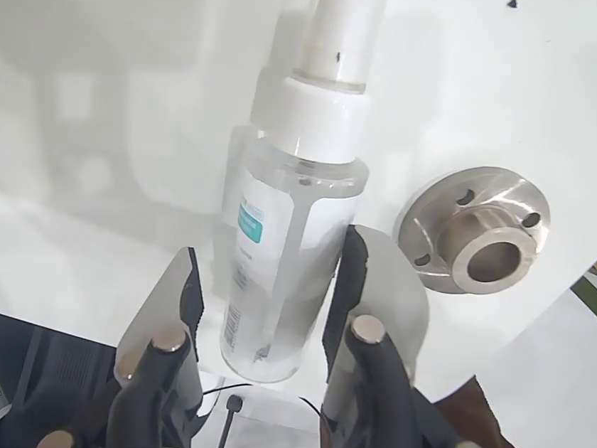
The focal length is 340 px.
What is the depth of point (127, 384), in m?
0.080
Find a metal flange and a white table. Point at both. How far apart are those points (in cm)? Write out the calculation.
Metal flange: pixel (480, 242), depth ≈ 11.7 cm
White table: pixel (539, 71), depth ≈ 10.4 cm
Difference across the image ≈ 5.8 cm
Depth difference = 11.7 - 10.4 = 1.3 cm
Distance = √(difference across the image² + depth difference²) = √(5.8² + 1.3²) = 5.9 cm
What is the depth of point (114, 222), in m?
0.153
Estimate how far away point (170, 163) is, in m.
0.135
